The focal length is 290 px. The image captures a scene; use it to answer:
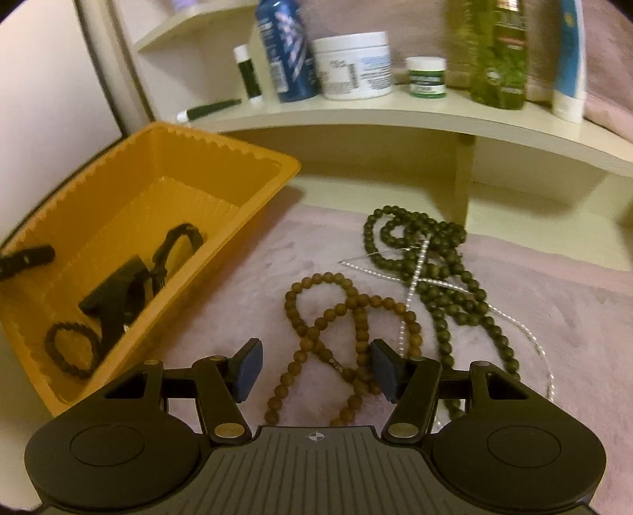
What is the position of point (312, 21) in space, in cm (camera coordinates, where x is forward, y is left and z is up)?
(20.7, 0.3, 23.7)

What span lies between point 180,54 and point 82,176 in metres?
0.199

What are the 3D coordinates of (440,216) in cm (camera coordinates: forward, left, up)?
(24.7, -11.2, 5.0)

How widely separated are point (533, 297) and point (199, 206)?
12.51 inches

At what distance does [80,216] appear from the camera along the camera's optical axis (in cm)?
24.1

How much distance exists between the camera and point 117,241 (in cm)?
26.5

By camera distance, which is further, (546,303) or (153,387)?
(546,303)

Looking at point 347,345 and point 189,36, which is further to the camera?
point 189,36

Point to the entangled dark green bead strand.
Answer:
(453, 298)

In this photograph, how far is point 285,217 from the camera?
11.12 inches

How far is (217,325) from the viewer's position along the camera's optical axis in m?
0.204

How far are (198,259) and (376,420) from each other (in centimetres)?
14.4

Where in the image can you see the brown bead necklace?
(336, 313)

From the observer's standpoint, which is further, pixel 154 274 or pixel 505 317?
pixel 154 274

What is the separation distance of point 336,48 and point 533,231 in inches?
8.89

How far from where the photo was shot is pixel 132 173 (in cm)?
28.6

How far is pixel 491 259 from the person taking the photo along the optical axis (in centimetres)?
19.4

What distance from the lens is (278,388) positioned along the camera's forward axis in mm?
163

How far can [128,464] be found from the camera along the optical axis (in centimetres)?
3.9
